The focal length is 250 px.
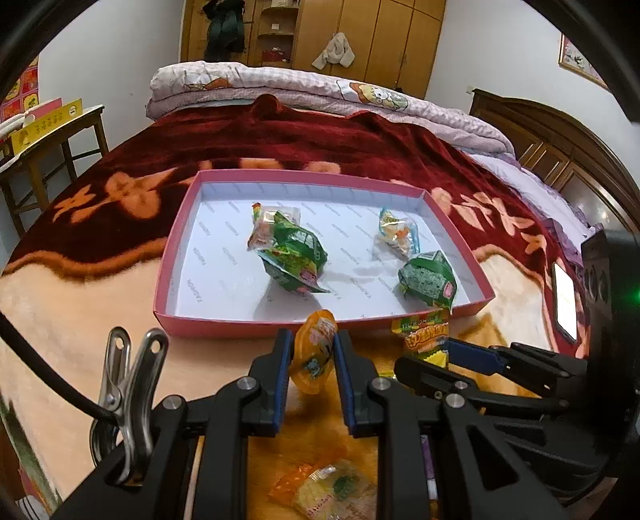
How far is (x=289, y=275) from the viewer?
6.31 inches

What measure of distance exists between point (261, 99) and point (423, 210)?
606 mm

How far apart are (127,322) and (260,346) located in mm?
106

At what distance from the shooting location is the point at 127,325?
0.473 feet

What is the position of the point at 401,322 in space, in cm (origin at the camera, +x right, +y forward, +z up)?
(6.2, 15.5, -3.3)

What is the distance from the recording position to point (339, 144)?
482mm

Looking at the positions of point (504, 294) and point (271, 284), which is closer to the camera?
point (271, 284)

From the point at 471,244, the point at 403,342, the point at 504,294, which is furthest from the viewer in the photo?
the point at 471,244

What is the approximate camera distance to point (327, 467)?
9.8cm

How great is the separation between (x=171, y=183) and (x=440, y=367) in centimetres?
33.5

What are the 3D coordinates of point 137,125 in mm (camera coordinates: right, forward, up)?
(-1608, 1541, 1376)

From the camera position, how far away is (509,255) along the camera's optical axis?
301 millimetres

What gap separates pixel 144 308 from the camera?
0.156 metres

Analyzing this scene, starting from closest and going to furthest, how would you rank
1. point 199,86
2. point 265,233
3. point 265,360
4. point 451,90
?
point 265,360 → point 265,233 → point 199,86 → point 451,90

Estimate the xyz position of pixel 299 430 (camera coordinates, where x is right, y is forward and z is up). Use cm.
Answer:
(-0.6, 12.7, -9.5)

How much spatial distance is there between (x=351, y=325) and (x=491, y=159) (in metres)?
0.979

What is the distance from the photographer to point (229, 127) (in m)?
0.459

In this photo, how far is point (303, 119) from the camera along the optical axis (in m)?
0.611

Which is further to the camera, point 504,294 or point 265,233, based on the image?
point 504,294

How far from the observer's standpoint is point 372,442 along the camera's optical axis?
126 millimetres

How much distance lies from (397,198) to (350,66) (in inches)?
105.98

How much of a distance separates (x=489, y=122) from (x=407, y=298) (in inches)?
84.69
